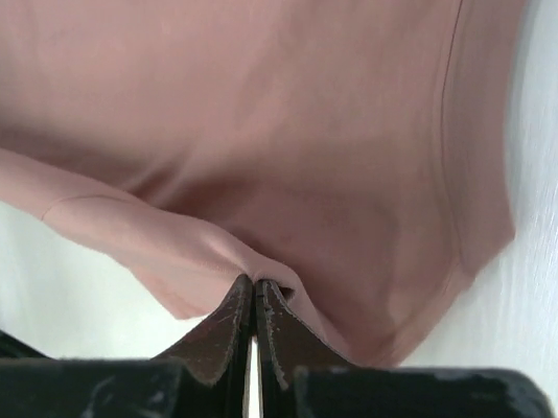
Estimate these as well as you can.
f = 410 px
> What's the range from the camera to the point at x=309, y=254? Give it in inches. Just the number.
8.6
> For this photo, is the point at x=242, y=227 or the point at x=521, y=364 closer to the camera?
point at x=521, y=364
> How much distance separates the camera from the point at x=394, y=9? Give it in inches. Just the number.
6.9
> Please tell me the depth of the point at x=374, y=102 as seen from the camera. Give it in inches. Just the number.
7.5
